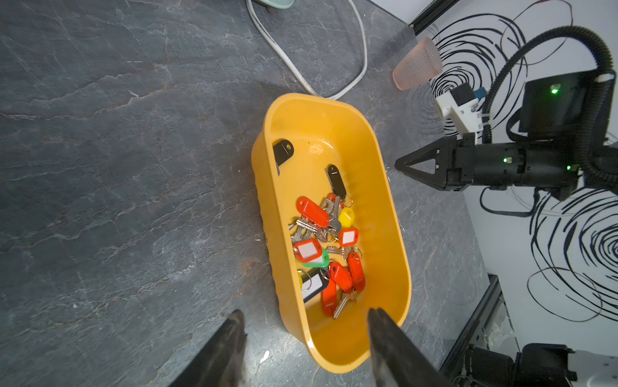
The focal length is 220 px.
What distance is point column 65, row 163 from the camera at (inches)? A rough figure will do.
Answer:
6
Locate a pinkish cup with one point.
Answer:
column 417, row 65
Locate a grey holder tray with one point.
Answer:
Not found
